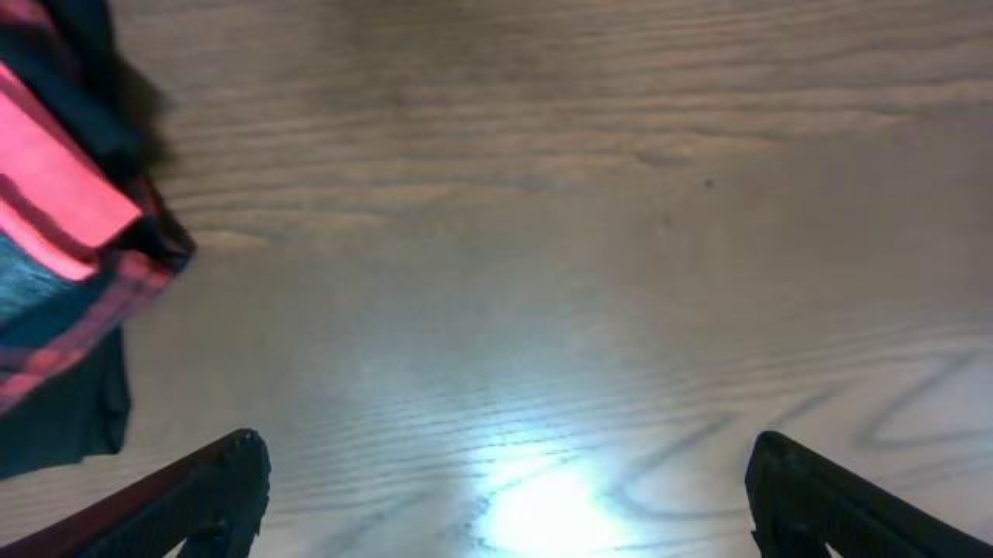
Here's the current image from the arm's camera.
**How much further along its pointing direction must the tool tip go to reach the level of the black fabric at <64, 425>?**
~0.148 meters

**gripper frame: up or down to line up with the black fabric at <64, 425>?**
down

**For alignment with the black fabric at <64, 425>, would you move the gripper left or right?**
left

